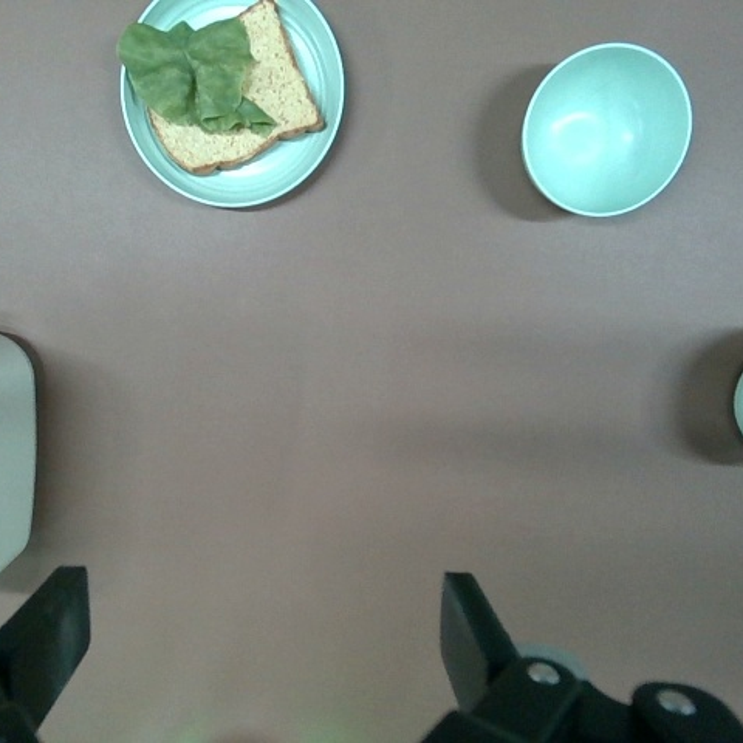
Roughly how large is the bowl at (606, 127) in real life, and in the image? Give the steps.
Real span ≈ 13.7 cm
Edge pixels: (606, 44), (606, 215)
Span in pixels = 215 - 44 = 171 px
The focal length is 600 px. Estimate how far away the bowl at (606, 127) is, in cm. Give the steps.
Distance = focal length · real span / span in pixels = 600 · 13.7 / 171 = 48.1 cm
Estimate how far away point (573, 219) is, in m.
0.555
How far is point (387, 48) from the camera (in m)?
0.536
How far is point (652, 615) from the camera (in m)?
0.623
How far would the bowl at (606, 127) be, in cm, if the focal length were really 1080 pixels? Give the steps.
Distance = focal length · real span / span in pixels = 1080 · 13.7 / 171 = 86.5 cm
